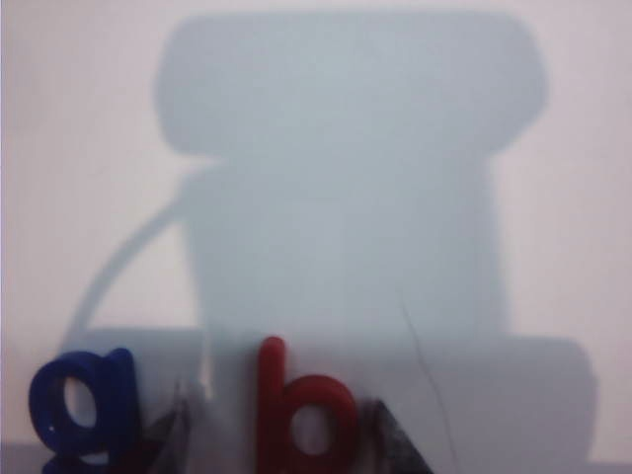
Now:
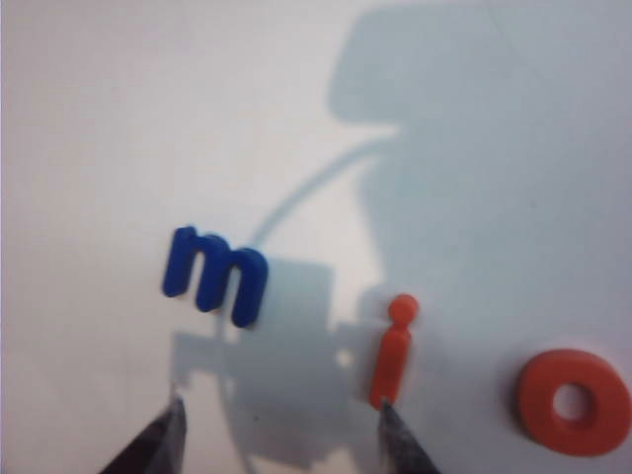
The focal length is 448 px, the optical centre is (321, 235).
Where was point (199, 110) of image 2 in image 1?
out of view
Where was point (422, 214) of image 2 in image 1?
out of view
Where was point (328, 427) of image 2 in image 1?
out of view
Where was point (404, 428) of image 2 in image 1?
on the gripper
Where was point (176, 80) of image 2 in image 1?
out of view
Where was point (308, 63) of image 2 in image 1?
out of view
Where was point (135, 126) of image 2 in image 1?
out of view
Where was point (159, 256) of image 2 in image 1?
out of view
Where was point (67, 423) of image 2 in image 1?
out of view
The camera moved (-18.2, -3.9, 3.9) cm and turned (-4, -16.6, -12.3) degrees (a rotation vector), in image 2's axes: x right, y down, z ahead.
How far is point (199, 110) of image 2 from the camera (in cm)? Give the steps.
Same point in image 1: out of view, so can't triangulate
Estimated depth ≈ 14.1 cm
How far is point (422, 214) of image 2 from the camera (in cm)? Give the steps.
Same point in image 1: out of view, so can't triangulate
Estimated depth ≈ 12.0 cm
